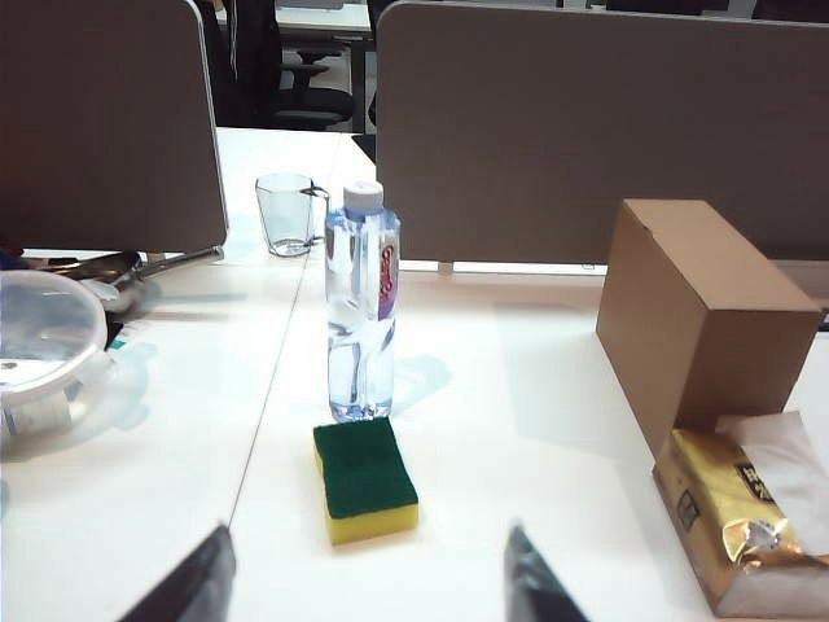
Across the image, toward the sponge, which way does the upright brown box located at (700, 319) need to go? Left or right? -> left
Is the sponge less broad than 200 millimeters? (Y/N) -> Y
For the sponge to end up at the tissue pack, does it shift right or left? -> right
